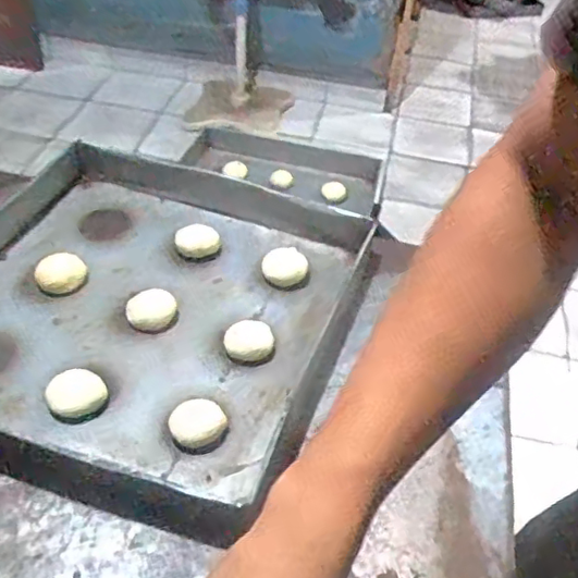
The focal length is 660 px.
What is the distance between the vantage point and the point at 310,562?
34.1cm

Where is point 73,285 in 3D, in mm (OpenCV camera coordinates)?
(-266, -4, 826)

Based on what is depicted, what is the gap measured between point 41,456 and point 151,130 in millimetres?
1930

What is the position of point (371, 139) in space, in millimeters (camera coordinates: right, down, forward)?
(341, -613, 2736)

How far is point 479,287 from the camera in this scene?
0.363 metres

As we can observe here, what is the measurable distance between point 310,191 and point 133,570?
1.117 metres

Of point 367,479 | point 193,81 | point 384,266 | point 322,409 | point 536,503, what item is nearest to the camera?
point 367,479

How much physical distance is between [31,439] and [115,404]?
96mm

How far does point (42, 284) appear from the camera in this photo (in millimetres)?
822

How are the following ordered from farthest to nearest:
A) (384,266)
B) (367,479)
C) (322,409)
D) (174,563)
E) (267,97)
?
(267,97)
(384,266)
(322,409)
(174,563)
(367,479)

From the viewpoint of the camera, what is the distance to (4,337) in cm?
76.8

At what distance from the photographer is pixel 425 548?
0.610m

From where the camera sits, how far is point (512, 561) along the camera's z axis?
604 millimetres

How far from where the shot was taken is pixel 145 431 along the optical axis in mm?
688

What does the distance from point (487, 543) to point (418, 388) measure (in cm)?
34.3

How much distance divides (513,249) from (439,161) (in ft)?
7.456

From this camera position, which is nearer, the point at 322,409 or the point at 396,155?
the point at 322,409

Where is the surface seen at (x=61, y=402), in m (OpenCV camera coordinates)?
(-0.238, 0.119, 0.697)

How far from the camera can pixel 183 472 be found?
65.3cm

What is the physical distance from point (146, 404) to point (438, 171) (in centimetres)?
198.0

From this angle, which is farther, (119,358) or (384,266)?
(384,266)

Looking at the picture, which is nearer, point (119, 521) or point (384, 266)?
point (119, 521)

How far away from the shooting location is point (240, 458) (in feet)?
2.211
